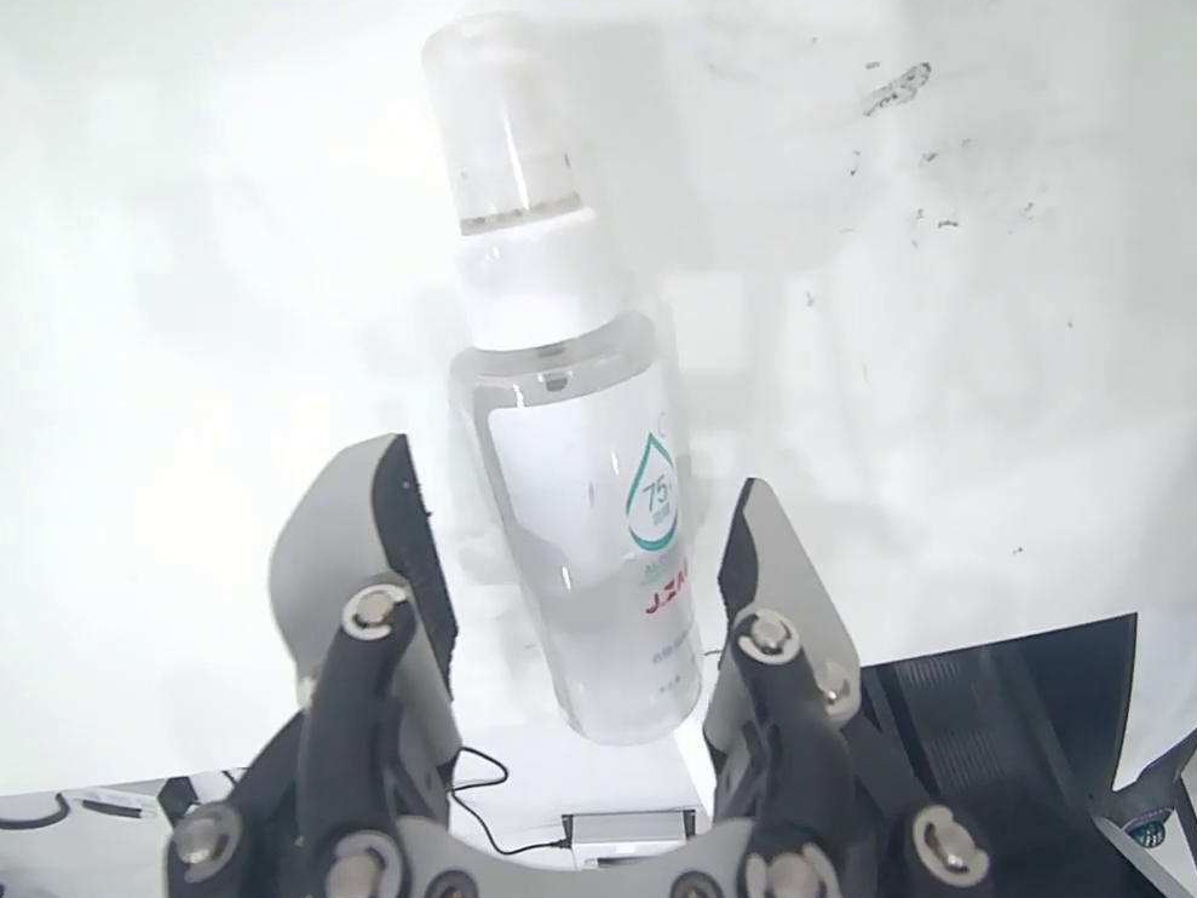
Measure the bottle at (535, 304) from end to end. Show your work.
Physical size ≈ 14.5 cm
Edges: (444, 29), (676, 726)
Apparent size = √((676 − 444)² + (726 − 29)²) = 735 px
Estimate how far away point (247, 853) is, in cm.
6.7
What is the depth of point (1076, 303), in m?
0.118
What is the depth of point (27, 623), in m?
0.178
